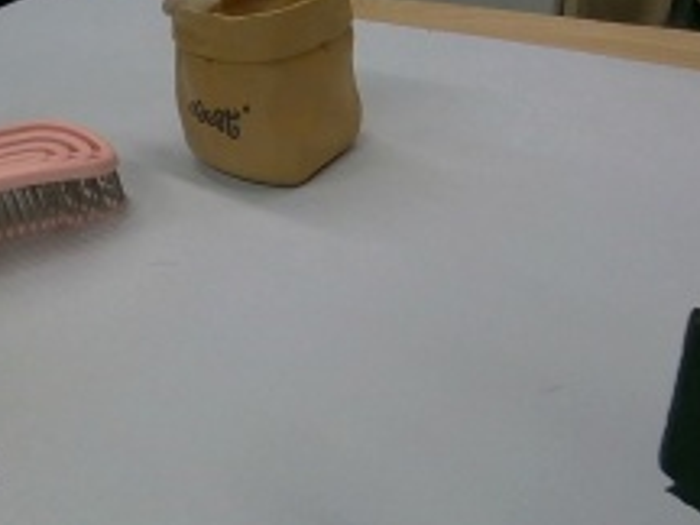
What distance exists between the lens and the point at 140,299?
257 mm

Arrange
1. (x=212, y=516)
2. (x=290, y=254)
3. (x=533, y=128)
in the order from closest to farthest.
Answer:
1. (x=212, y=516)
2. (x=290, y=254)
3. (x=533, y=128)

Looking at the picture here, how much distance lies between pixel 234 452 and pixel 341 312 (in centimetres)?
6.5

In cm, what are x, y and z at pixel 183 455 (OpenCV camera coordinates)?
(-4.9, 5.6, 19.8)

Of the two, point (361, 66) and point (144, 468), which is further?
point (361, 66)

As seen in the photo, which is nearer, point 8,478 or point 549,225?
point 8,478

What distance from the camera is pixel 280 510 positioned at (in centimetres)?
18.2

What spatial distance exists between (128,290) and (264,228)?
61mm

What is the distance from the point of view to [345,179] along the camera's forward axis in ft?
1.025

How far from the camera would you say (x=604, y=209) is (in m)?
0.279

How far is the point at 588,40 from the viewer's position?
1.471 feet

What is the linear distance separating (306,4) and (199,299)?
0.119 m

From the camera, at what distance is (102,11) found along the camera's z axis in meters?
0.561

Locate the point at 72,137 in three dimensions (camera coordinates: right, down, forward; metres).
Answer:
(-0.123, -0.056, 0.302)

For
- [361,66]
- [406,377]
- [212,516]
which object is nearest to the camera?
[212,516]

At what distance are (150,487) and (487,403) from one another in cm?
9.8

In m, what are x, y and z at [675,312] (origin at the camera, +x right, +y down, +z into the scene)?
(0.099, 0.016, 0.231)

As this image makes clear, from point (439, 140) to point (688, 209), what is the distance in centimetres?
10.7

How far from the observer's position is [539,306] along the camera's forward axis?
9.37 inches

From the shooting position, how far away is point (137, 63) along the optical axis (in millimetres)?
458

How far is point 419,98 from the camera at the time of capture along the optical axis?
369 millimetres

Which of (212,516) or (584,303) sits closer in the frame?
(212,516)
